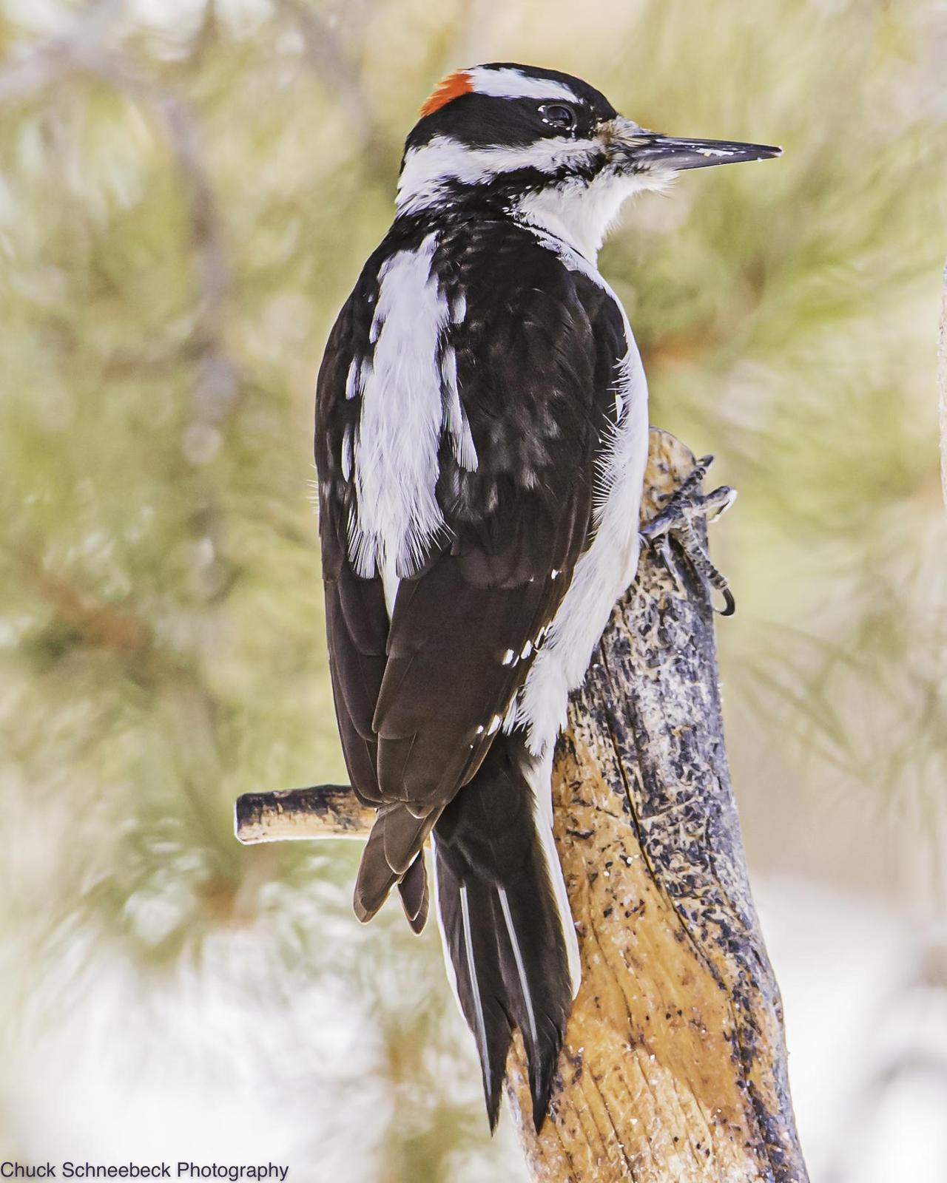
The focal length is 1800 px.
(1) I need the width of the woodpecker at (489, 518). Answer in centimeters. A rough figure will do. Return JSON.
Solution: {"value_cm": 6}
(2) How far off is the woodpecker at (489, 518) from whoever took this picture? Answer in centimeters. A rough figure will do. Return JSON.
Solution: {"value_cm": 36}
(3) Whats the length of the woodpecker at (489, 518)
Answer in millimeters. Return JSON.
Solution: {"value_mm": 212}
